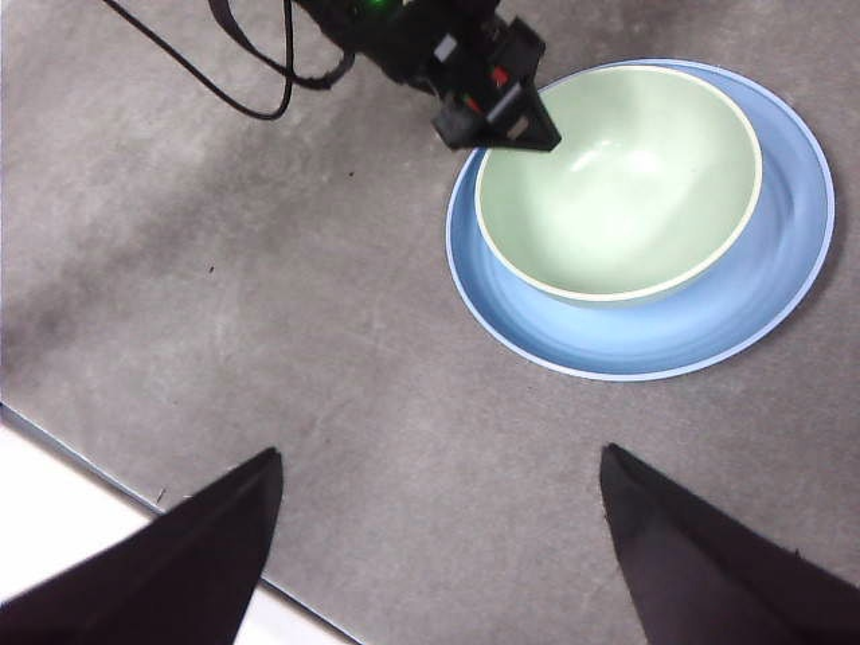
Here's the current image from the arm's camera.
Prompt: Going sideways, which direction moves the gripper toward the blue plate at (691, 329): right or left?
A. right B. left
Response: A

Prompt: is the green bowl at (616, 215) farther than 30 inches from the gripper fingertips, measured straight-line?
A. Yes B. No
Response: B

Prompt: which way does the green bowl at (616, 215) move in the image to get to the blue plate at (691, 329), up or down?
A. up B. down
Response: B

